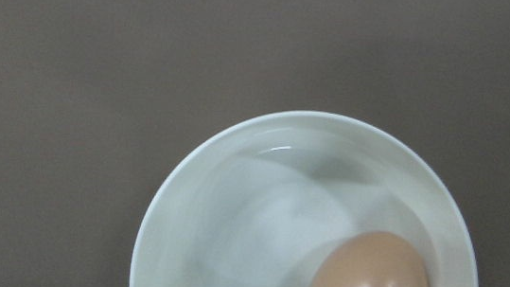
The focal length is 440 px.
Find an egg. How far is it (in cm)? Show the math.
Location: (377, 269)
Endpoints: (318, 269), (425, 269)
Size in pixels = 425 − 318 = 107 px
Real size ≈ 3.9 cm
Distance from the camera = focal length × real size ÷ size in pixels = 440 × 3.9 ÷ 107 = 16.0 cm
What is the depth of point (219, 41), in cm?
19.6
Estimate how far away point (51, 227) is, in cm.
19.1
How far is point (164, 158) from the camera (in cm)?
19.3
